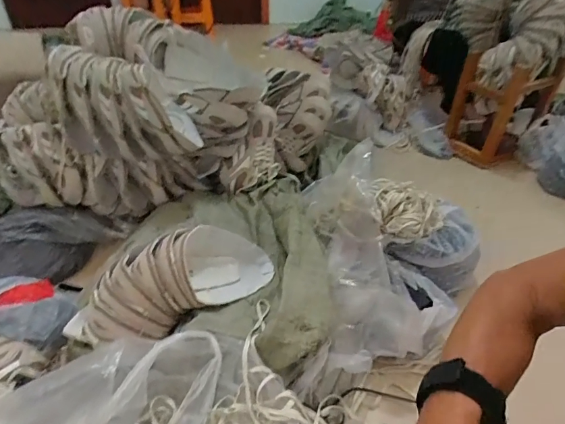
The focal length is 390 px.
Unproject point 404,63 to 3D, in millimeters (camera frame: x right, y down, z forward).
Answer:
(658, -806, 2094)

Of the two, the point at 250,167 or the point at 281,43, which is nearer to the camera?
the point at 250,167

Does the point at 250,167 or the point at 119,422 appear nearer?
the point at 119,422

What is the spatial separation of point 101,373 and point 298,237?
0.451m

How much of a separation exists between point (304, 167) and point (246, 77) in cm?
32.4

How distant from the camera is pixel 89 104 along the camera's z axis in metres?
0.874

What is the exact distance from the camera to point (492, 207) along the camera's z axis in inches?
55.84

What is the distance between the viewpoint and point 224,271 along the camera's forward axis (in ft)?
2.783

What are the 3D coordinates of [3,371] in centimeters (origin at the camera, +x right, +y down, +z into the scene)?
(-44.5, 25.4, 61.7)

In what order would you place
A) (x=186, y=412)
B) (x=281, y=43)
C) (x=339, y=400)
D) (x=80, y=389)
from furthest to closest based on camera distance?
(x=281, y=43)
(x=339, y=400)
(x=186, y=412)
(x=80, y=389)

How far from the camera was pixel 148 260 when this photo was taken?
71.4cm

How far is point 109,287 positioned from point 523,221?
1.352 meters

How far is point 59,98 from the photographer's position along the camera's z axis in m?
0.889

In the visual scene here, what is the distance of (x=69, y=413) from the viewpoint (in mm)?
562

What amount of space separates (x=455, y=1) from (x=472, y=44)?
505 millimetres

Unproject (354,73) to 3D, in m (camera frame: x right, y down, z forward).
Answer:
(0.315, -0.606, 1.690)

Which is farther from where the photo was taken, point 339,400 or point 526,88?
point 526,88

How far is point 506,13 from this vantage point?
4.960 ft

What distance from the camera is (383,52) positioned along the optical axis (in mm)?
1831

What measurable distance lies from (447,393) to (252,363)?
43.6 centimetres

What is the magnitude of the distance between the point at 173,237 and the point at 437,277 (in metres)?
0.607

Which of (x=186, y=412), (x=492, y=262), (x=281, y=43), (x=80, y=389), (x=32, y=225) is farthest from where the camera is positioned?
(x=281, y=43)

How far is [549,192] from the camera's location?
51.46 inches
